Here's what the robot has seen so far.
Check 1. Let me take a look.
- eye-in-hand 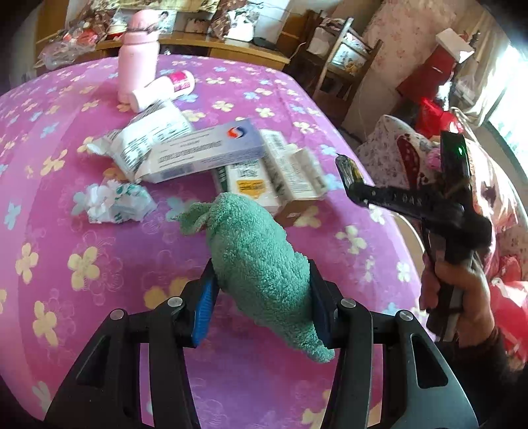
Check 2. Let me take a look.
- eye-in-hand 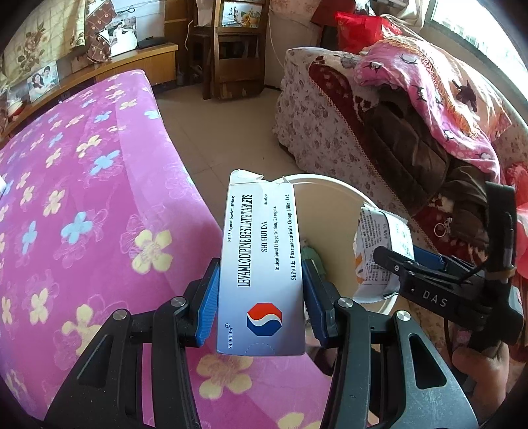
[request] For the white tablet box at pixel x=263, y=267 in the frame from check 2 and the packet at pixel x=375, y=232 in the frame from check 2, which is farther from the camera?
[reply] the packet
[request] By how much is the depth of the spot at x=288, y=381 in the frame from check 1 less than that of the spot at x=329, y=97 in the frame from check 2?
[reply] 37 cm
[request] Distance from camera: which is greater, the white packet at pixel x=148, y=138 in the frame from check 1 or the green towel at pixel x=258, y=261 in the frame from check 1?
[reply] the white packet
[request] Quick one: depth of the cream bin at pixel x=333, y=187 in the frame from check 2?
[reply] approximately 34 cm
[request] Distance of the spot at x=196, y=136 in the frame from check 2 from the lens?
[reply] approximately 92 cm
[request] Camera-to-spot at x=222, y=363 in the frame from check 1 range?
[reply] approximately 12 cm
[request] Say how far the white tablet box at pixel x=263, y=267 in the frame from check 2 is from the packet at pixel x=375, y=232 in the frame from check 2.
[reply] approximately 15 cm
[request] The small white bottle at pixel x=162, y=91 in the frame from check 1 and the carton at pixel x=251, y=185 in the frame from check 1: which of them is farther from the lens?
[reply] the small white bottle
